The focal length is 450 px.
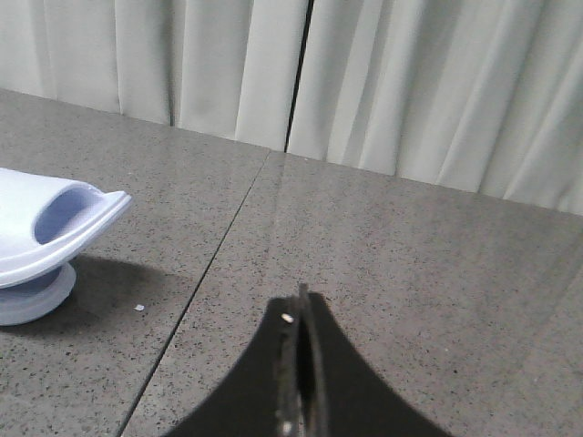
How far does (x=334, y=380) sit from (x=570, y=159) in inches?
30.91

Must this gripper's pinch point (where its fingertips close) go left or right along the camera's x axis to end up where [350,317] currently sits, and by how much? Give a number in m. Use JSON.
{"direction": "right", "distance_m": 0.056}

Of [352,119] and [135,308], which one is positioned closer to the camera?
[135,308]

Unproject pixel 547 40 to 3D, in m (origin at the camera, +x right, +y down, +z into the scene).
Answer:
(0.369, -0.239, 0.645)

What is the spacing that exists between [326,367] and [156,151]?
2.133 ft

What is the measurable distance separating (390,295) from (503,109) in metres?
0.40

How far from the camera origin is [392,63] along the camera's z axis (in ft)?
2.21

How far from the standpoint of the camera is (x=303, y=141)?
0.75 m

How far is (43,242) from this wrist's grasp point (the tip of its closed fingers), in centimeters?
26.6

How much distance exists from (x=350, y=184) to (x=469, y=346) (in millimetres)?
332

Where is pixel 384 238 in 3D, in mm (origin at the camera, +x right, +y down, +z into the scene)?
(123, 38, 571)

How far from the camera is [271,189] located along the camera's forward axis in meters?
0.64

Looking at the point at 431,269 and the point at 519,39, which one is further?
the point at 519,39

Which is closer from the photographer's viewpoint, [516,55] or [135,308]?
[135,308]

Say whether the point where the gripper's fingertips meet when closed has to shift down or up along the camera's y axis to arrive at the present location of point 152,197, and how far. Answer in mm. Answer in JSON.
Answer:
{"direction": "up", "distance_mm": 46}

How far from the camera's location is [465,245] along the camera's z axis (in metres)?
0.59

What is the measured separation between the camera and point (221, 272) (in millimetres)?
451

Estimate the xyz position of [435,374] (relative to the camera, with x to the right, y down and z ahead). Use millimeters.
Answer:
(124, 141, 382)

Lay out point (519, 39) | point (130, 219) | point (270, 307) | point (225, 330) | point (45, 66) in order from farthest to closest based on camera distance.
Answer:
point (45, 66) → point (519, 39) → point (130, 219) → point (225, 330) → point (270, 307)

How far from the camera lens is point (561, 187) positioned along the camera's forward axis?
29.06 inches

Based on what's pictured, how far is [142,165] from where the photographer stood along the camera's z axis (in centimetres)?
63.6

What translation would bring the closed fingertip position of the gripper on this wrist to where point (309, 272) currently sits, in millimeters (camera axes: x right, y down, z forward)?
(19, 37, 360)

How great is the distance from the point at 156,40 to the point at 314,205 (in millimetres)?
366

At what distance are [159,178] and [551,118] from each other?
58.6cm

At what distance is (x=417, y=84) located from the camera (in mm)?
699

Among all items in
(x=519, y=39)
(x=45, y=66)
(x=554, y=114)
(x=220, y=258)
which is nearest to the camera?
(x=220, y=258)

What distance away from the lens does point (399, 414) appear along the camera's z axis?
65 millimetres
